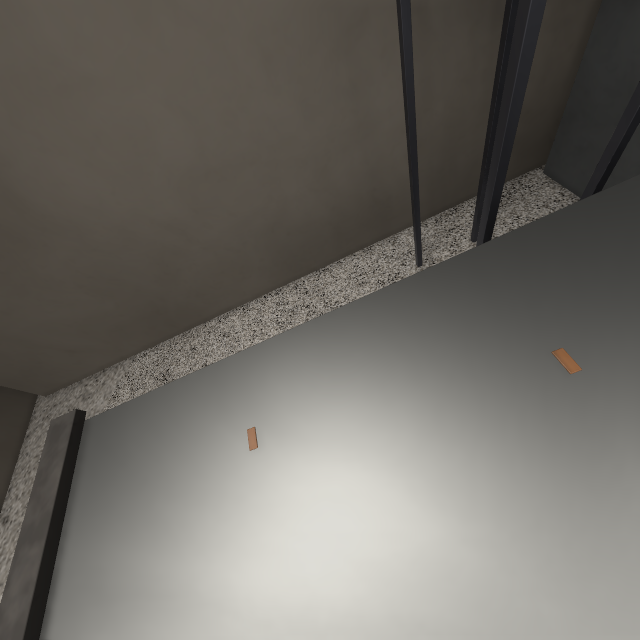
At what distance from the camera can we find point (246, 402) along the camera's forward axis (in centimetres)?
52.7

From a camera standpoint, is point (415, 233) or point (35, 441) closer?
point (415, 233)

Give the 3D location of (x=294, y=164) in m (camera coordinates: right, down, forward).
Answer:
(-0.108, -0.660, 1.211)

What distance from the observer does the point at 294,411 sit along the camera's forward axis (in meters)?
0.488

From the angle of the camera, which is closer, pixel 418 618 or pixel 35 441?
pixel 418 618

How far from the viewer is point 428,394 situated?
0.432m

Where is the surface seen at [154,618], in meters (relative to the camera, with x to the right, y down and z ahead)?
(-0.234, 0.422, 0.404)

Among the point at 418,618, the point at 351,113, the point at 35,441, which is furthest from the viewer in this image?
the point at 35,441

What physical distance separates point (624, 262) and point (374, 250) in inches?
50.53

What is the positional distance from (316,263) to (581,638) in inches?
62.16

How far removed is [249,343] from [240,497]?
1223 millimetres

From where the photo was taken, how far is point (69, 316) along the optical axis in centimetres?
150.9

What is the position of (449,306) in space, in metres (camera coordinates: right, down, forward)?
(0.223, -0.023, 0.491)

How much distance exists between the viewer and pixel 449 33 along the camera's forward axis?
1004 mm

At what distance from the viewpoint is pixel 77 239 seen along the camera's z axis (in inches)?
47.67

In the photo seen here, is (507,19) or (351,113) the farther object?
(351,113)

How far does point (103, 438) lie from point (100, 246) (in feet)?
3.345

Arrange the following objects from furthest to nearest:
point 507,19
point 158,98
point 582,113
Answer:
point 582,113
point 158,98
point 507,19

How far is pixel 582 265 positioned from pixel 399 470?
16.89 inches

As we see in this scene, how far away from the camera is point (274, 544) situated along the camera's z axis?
0.401m

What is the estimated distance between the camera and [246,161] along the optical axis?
115.1 centimetres

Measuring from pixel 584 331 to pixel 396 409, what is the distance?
28.8cm

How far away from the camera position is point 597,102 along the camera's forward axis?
1.155m
